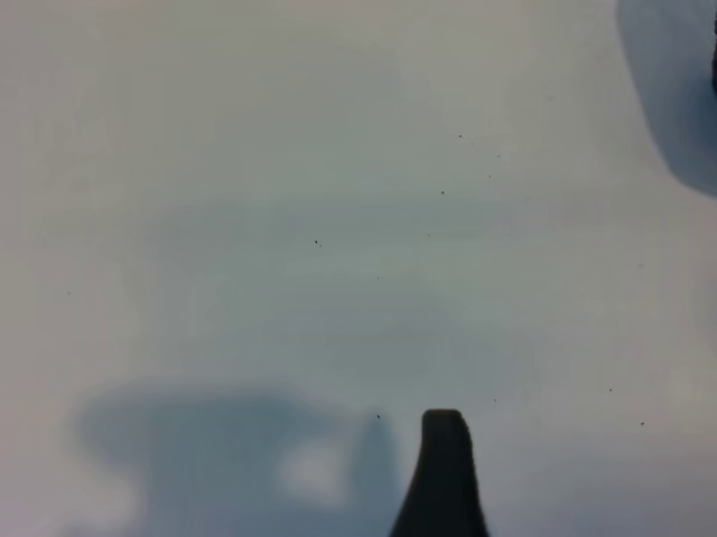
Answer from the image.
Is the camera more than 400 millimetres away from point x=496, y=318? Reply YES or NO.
NO
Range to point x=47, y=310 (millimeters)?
325
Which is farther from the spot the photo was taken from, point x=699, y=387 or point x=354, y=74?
point x=354, y=74
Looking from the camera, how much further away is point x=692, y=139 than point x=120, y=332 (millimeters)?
61
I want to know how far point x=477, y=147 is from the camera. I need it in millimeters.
377
